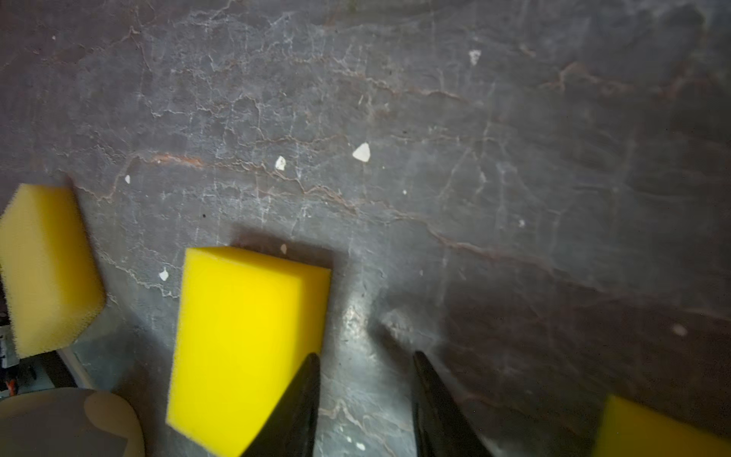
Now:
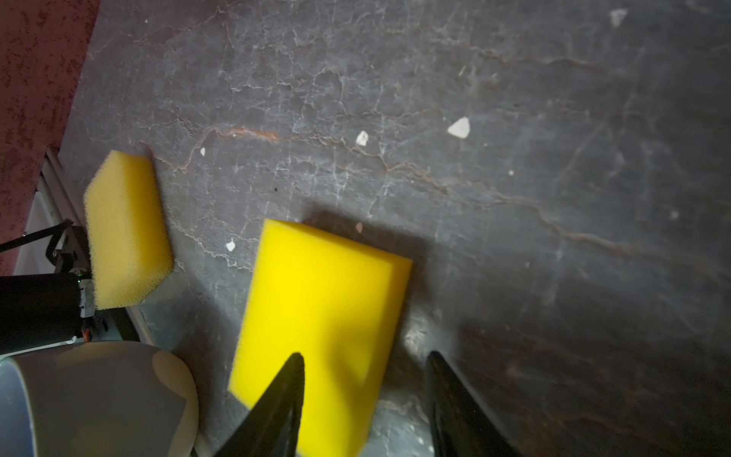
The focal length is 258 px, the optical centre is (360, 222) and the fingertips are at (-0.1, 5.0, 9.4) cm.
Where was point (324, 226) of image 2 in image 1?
[253, 249]
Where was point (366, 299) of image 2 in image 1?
[288, 315]
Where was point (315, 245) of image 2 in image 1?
[234, 269]
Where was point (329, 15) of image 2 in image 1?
[242, 42]
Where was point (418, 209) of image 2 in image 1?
[333, 228]
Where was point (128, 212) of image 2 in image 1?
[46, 250]
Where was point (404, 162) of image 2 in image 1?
[318, 185]
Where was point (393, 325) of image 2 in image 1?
[318, 337]
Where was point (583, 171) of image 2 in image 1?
[457, 189]
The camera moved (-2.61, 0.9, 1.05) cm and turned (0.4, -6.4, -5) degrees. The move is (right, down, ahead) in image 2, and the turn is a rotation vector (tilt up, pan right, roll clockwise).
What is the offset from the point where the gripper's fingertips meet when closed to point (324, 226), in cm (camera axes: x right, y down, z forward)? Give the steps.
Match in image 1: (253, 249)
Lens distortion: small
Corrected for the turn = (253, 249) rotated by (-0.4, 6.4, 5) degrees = (283, 242)
Disparity in x = 283 - 324 = -41 px
Pixels from centre = 283 - 360 = -77 px
Depth = (focal length · move right - pixels from centre · move ahead) / disparity = (258 · (-2.61) - (-77) · 1.05) / (-41) = (-673.38 - (-80.85)) / (-41) = -592.53 / (-41) = 14.5 cm
Right of the camera = (x - centre x) · depth / focal length = (324 - 360) · 14.5 / 258 = -2.0 cm
Down from the camera = (y - centre y) · depth / focal length = (226 - 222) · 14.5 / 258 = 0.2 cm
From the fingertips = (right, down, depth) - fingertips = (-2.0, 0.2, 14.5) - (-0.1, 5.0, 9.4) = (-1.9, -4.8, 5.1) cm
Between the fingers? no
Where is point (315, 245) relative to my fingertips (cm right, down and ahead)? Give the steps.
Match in image 1: (234, 269)
Lens distortion: small
Corrected for the turn = (234, 269) rotated by (-0.4, 6.4, 5) degrees = (264, 259)
Disparity in x = 264 - 315 = -51 px
Pixels from centre = 264 - 360 = -96 px
Depth = (focal length · move right - pixels from centre · move ahead) / disparity = (258 · (-2.61) - (-96) · 1.05) / (-51) = (-673.38 - (-100.8)) / (-51) = -572.58 / (-51) = 11.2 cm
Right of the camera = (x - centre x) · depth / focal length = (315 - 360) · 11.2 / 258 = -2.0 cm
Down from the camera = (y - centre y) · depth / focal length = (245 - 222) · 11.2 / 258 = 1.0 cm
From the fingertips = (right, down, depth) - fingertips = (-2.0, 1.0, 11.2) - (-0.1, 5.0, 9.4) = (-1.9, -4.0, 1.8) cm
Between the fingers? no
